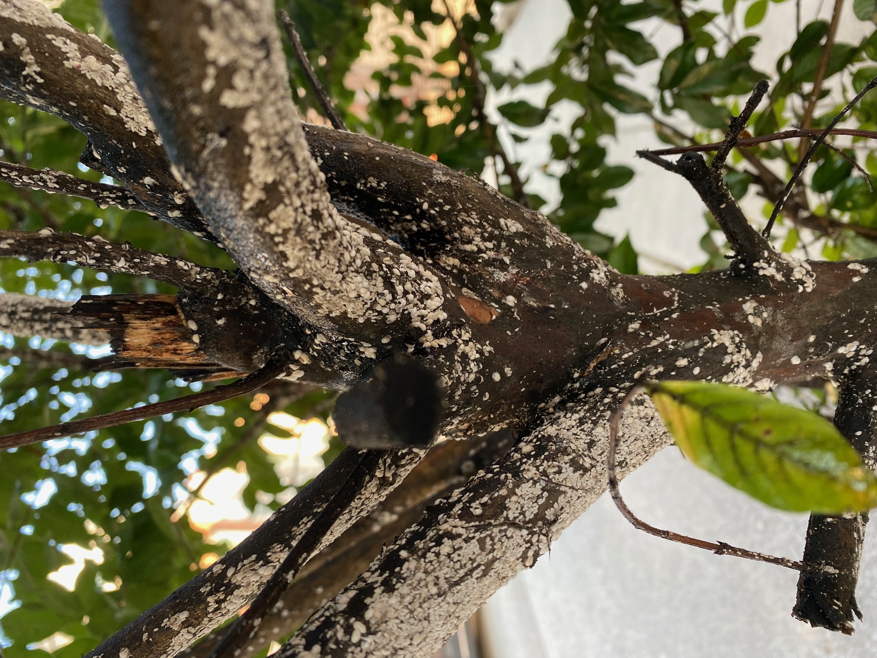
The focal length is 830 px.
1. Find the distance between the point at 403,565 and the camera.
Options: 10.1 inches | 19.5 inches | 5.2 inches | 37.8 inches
10.1 inches
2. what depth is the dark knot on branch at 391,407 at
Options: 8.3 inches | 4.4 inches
8.3 inches
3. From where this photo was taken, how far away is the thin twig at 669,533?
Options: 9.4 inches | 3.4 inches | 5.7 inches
9.4 inches
